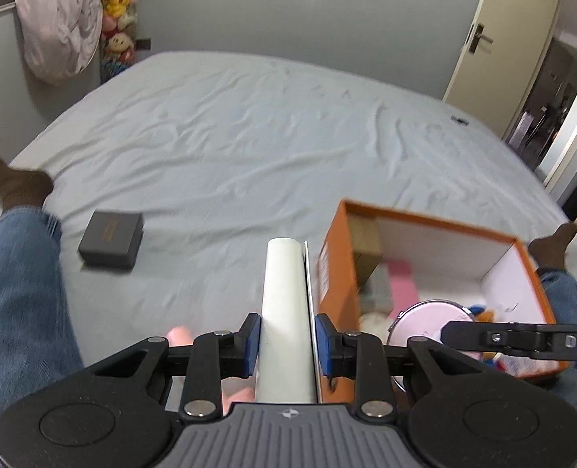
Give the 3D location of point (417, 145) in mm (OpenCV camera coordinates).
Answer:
(376, -263, 808)

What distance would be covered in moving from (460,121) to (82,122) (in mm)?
1490

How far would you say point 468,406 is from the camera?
5.3 centimetres

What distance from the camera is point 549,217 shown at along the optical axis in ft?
2.511

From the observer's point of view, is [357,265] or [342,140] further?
[342,140]

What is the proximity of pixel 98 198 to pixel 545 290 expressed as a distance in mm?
820

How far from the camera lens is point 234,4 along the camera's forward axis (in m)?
1.641

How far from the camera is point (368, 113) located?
90.6 cm

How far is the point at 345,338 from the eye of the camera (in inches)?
4.13

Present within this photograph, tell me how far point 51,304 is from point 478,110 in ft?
9.457

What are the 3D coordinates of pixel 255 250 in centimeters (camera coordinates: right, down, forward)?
(-4.6, 2.2, 42.2)

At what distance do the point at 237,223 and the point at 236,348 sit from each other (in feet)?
1.168

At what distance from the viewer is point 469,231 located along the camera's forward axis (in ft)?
1.207

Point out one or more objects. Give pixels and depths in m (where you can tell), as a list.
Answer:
- orange container [337, 270]: 0.322 m
- dark gift box [111, 240]: 0.343 m
- long white box [286, 302]: 0.148 m
- pale pink disc [430, 322]: 0.173 m
- jeans-clad leg [9, 302]
- bed [248, 141]: 0.624 m

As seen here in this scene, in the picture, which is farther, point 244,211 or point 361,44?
point 361,44

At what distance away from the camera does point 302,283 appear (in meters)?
0.166

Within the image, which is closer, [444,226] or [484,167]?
[444,226]

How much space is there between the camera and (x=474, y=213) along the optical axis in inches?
24.67
